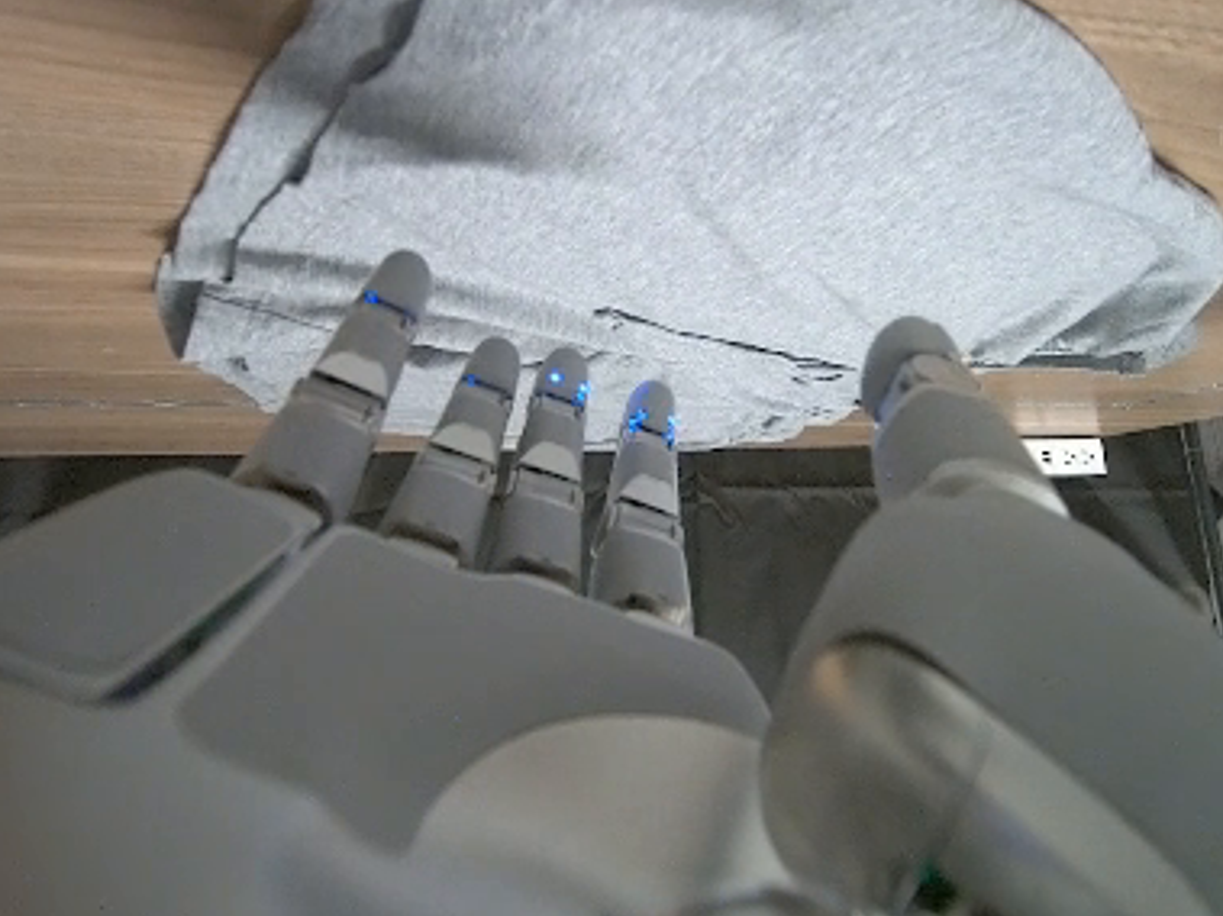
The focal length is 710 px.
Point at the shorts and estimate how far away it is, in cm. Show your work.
Pixel: (682, 108)
Edge pixels: (233, 124), (1137, 124)
Size in pixels = 1137 - 233 = 904 px
True size ~ 25.7 cm
Depth = focal length * true size / size in pixels = 710 * 25.7 / 904 = 20.2 cm
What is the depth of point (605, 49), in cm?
17.0
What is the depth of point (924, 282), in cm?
31.6
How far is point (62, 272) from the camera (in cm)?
28.8
